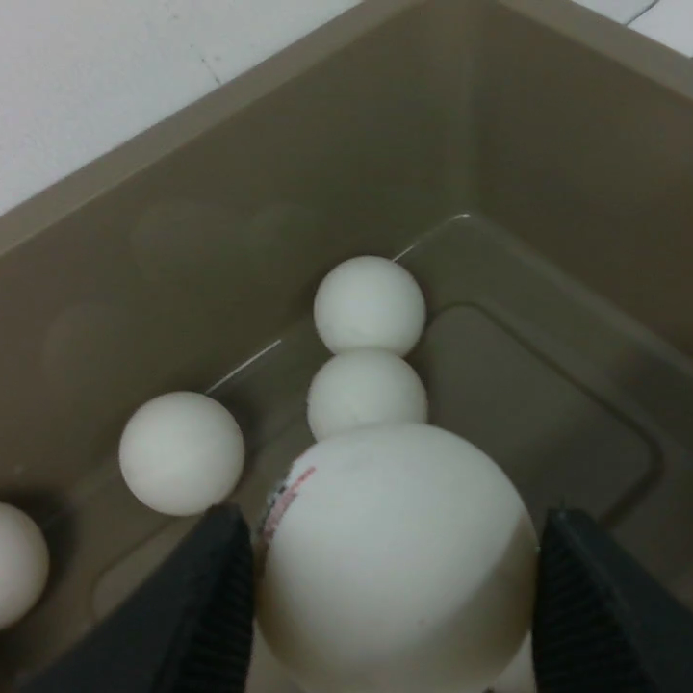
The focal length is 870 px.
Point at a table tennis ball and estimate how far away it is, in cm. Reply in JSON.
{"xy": [397, 585], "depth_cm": 10.4}
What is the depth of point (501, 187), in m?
0.342
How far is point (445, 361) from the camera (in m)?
0.321
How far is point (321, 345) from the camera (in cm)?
33.1
